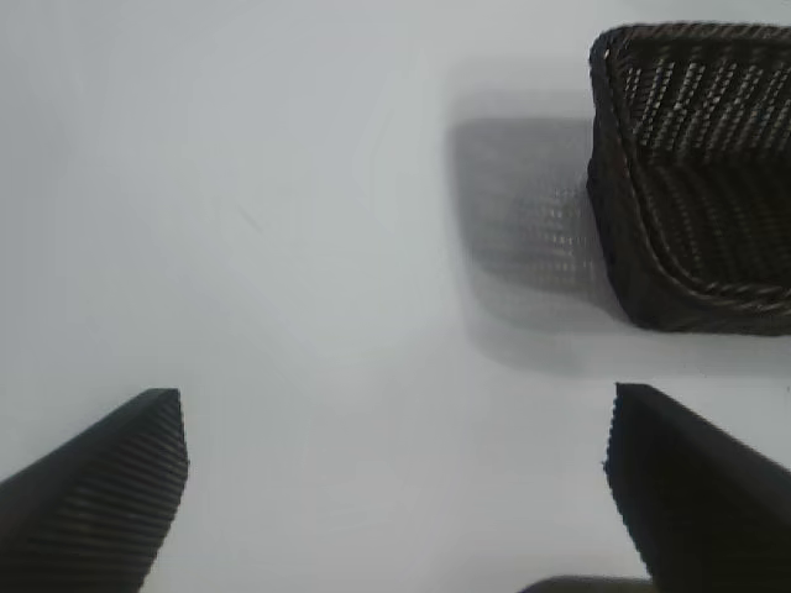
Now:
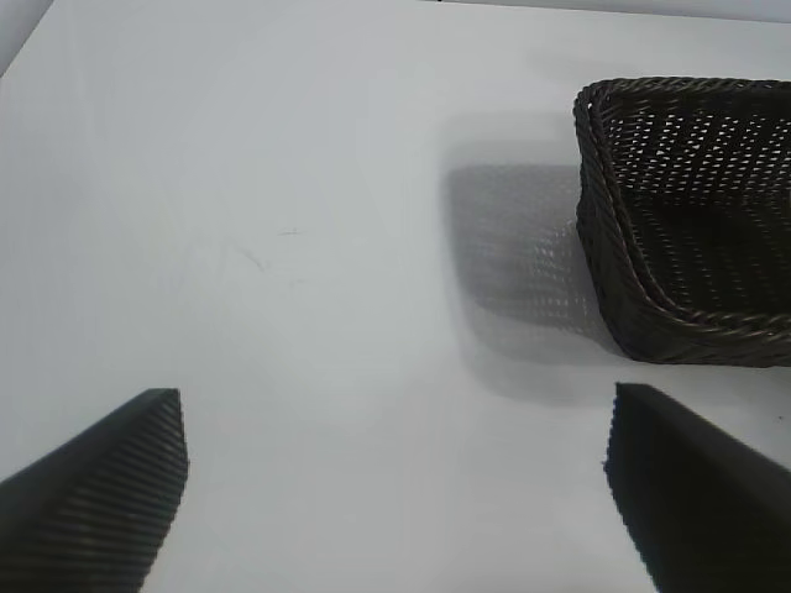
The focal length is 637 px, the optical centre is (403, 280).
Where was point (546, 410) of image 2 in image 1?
[550, 380]
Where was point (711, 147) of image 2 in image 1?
[732, 100]
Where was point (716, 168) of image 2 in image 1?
[735, 123]
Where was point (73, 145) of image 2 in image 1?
[55, 95]
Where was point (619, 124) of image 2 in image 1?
[637, 74]
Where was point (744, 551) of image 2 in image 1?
on the gripper
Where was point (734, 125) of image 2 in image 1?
[759, 76]
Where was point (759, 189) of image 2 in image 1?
[779, 146]
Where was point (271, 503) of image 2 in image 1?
[268, 475]
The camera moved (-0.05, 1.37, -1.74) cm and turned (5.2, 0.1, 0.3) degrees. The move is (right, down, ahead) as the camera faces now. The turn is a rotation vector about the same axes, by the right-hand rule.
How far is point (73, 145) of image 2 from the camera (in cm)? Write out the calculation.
Match in image 1: (55, 95)
Lens distortion: small
Without the rotation = (55, 95) rotated by (-5.2, -0.1, -0.3) degrees = (60, 158)
Shift in x = 60 − 73 = -13 px
Pixels from centre = 60 − 403 = -343 px
Depth = (focal length × move right − pixels from centre × move ahead) ÷ shift = (637 × (-0.05) − (-343) × (-1.74)) ÷ (-13) = (-31.85 − 596.82) ÷ (-13) = -628.67 ÷ (-13) = 48.4 cm
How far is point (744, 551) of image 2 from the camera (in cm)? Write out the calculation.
Match in image 1: it moves with the camera, so can't triangulate
Depth by eye ≈ 9.0 cm
